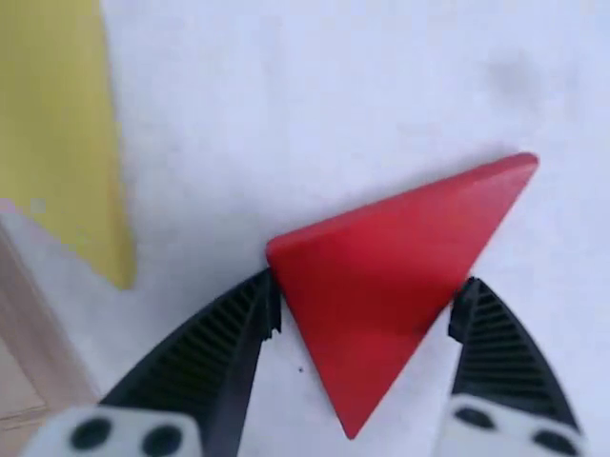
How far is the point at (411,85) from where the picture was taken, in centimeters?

10.3

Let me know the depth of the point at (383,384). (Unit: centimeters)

13.1

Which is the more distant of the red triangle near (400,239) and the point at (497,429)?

red triangle near (400,239)

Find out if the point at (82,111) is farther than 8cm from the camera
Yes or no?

yes

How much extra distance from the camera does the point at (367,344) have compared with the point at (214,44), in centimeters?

2.2

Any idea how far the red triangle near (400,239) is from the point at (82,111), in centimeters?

8.5

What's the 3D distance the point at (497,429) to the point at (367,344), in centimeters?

5.4

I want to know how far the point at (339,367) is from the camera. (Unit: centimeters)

12.7

